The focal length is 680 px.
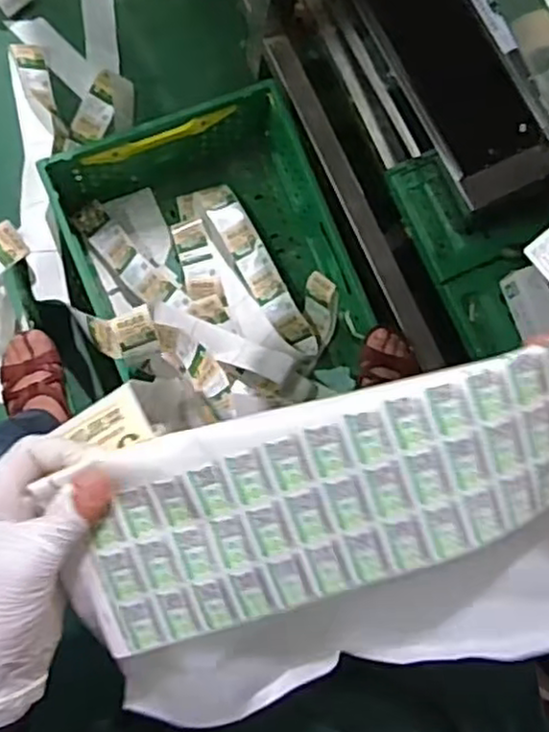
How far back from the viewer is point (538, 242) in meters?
0.51

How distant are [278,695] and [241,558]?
0.347 feet

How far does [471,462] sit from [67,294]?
90.1 cm

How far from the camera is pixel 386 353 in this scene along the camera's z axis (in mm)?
990

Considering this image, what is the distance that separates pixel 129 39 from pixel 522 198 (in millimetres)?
780

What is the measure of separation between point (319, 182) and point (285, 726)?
0.85 m

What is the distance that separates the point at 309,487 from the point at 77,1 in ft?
4.10

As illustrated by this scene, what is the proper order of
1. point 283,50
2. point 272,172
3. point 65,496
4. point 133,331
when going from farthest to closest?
point 272,172
point 283,50
point 133,331
point 65,496

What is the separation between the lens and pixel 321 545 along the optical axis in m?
0.33

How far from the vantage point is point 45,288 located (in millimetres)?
1093

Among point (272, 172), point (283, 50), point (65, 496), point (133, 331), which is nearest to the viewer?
point (65, 496)

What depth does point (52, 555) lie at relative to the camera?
318 mm

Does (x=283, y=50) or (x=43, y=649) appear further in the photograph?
(x=283, y=50)

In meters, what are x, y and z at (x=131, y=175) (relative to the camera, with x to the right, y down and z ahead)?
(-0.257, -0.338, 1.222)

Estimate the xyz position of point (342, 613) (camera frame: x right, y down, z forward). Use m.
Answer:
(0.040, 0.147, 0.400)

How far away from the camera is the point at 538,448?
1.105 feet

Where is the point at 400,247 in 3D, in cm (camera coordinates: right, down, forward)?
(20.4, -19.2, 113.1)

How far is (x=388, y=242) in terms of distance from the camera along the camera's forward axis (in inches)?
44.54

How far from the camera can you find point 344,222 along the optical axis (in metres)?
1.09

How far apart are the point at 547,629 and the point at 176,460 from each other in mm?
231

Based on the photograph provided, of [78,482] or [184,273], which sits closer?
[78,482]

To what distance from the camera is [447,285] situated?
1072mm

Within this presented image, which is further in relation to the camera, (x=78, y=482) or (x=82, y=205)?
(x=82, y=205)
